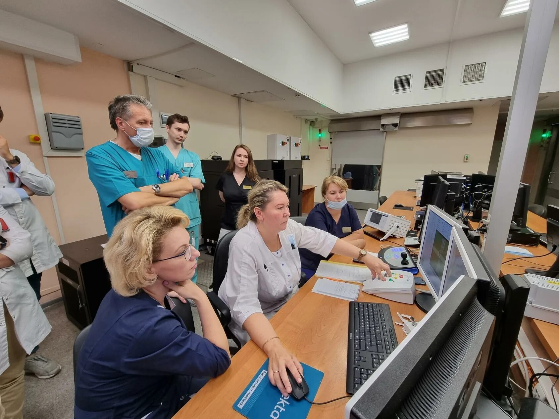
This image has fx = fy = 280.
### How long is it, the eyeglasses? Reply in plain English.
About 13.0 centimetres.

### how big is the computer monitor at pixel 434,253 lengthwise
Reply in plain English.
It's about 37.2 centimetres long.

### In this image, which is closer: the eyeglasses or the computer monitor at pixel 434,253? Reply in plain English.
The eyeglasses is nearer the lens.

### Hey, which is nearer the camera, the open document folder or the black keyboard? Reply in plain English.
That's the black keyboard.

